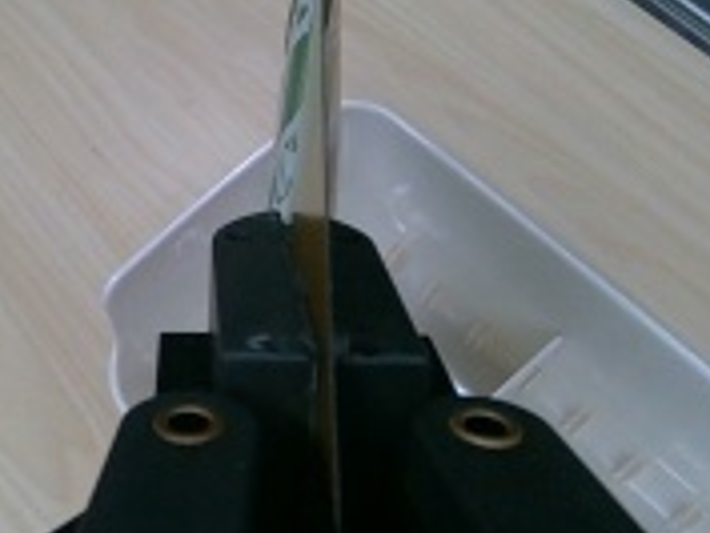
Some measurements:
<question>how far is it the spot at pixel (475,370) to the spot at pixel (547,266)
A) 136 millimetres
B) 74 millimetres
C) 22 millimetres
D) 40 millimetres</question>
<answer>B</answer>
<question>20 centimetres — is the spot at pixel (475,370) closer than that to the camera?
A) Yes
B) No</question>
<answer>B</answer>
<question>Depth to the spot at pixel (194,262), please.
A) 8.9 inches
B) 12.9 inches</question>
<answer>B</answer>
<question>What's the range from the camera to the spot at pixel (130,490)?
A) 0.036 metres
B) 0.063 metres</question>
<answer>B</answer>
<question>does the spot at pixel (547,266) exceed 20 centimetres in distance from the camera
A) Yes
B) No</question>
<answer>A</answer>
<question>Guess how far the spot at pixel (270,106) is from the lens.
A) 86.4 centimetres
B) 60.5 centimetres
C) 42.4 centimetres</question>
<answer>C</answer>
